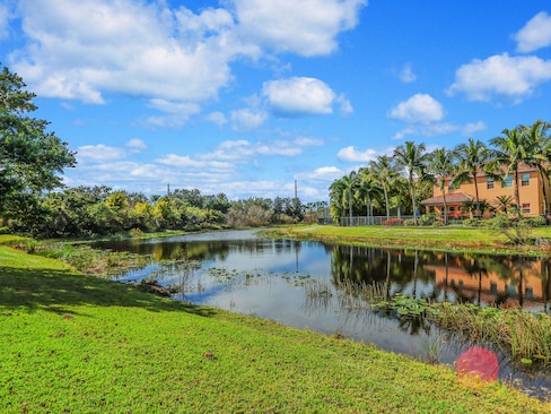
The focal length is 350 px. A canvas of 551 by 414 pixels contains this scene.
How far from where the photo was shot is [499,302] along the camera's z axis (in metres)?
15.9

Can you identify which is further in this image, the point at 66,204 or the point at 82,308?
the point at 66,204

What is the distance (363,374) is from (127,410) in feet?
15.3

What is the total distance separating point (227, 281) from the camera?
73.6ft

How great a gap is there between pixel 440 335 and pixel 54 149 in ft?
53.7

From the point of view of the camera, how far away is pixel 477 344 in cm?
1085

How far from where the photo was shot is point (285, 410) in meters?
5.94

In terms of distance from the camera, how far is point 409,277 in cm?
2238

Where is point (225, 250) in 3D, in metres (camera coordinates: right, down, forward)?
(-5.89, 5.17, 42.03)

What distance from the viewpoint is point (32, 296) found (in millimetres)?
11247

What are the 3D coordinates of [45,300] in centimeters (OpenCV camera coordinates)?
(-704, 287, 1108)

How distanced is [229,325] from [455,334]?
7.58 m

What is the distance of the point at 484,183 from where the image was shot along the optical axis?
5660cm

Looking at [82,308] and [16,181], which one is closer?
[82,308]

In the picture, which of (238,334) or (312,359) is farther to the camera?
(238,334)

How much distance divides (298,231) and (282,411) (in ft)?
210

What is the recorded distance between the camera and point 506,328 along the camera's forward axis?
10950 mm

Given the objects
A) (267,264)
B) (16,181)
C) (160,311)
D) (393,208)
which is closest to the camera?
(160,311)

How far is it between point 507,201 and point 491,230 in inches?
745

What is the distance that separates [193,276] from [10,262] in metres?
9.99

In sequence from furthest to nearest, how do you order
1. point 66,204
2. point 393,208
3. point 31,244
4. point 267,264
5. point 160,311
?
point 393,208 → point 66,204 → point 31,244 → point 267,264 → point 160,311

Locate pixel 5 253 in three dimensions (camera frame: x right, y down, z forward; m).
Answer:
(-18.87, 3.29, 25.26)

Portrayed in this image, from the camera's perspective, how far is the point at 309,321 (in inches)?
538
